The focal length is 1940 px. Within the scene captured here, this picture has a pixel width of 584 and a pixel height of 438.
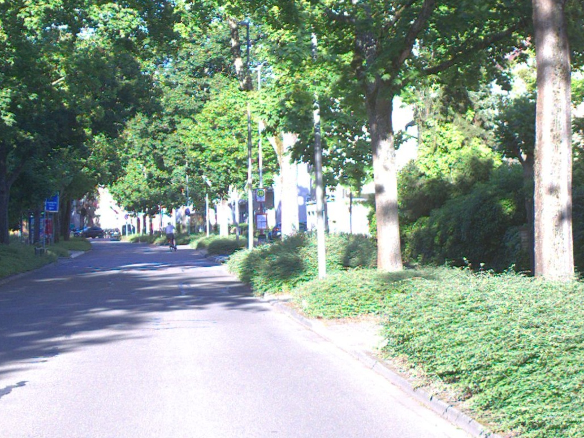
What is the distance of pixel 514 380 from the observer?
14322 mm

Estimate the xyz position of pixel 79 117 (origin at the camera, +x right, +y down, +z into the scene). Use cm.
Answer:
(-836, -399, 7616)

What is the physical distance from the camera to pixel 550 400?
12.9 metres

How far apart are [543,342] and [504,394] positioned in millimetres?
491

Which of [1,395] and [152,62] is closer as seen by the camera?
[1,395]

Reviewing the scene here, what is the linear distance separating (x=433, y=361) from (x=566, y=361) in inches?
233

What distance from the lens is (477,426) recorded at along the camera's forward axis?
14496 millimetres

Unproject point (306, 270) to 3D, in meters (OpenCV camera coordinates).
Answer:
(0.30, 1.11, 41.47)

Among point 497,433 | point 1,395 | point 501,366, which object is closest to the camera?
point 497,433

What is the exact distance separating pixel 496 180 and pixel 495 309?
31.8 m

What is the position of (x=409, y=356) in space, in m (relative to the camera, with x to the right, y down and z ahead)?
(1.24, 1.44, 20.41)

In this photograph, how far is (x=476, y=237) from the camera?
47443 millimetres

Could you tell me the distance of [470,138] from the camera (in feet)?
188

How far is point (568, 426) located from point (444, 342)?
5.26 meters

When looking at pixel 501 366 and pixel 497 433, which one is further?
pixel 501 366

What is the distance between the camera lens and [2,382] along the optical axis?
18.7 meters

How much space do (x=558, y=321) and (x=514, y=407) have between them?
822 millimetres

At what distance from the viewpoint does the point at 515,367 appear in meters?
14.1

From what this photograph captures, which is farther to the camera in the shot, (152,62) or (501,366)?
(152,62)

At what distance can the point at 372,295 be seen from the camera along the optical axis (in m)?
29.7

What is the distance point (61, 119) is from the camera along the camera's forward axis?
248 feet

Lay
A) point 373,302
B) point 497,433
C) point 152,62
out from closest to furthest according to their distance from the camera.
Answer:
point 497,433 < point 373,302 < point 152,62

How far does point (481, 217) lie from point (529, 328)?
31486mm
